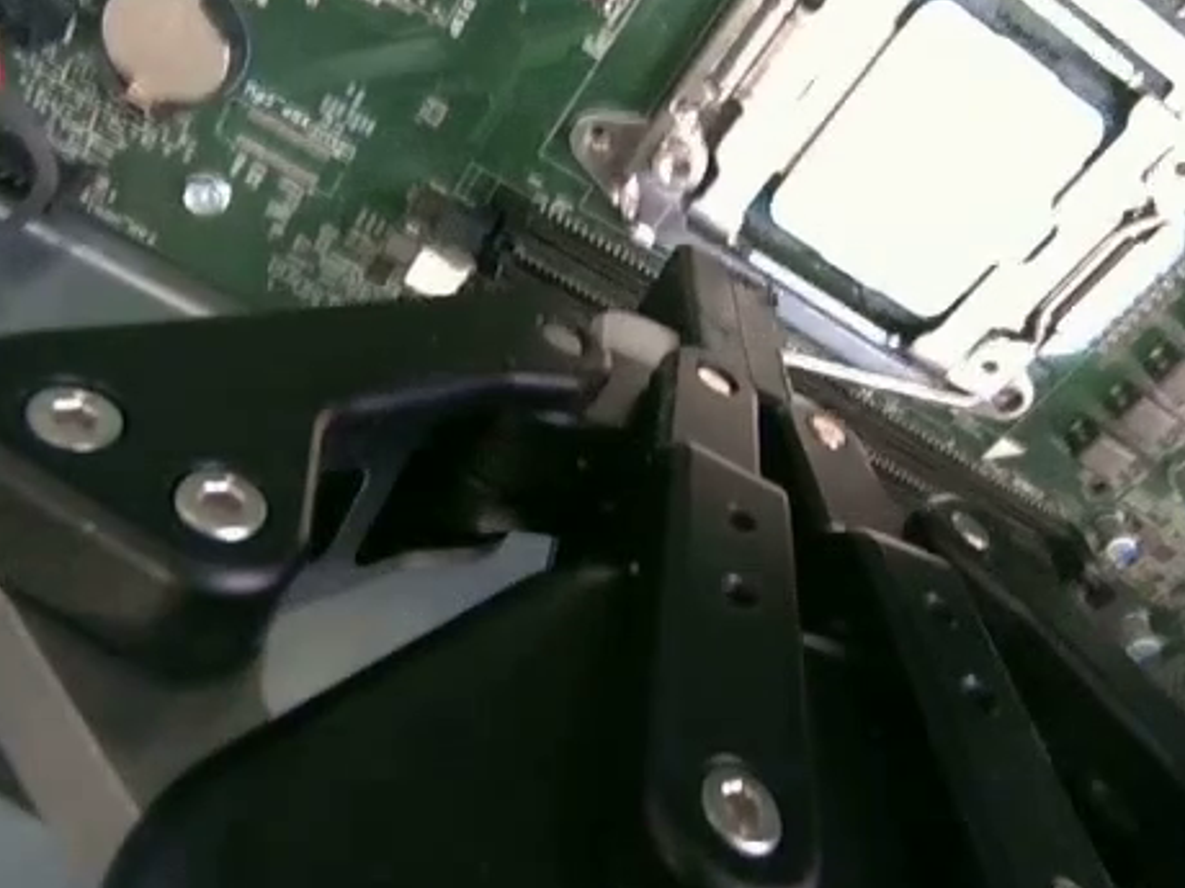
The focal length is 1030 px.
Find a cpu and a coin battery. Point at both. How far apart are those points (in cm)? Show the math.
Cpu: pixel (938, 137), depth ≈ 16.4 cm
Coin battery: pixel (168, 42), depth ≈ 16.0 cm
Difference across the image ≈ 12.4 cm
Depth difference = 16.4 − 16.0 = 0.4 cm
Distance = √(difference across the image² + depth difference²) = √(12.4² + 0.4²) = 12.4 cm
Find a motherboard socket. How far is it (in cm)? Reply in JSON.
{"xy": [686, 137], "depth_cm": 16.7}
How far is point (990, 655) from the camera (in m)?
0.093
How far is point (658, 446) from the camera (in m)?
0.105
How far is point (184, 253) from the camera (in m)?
0.186
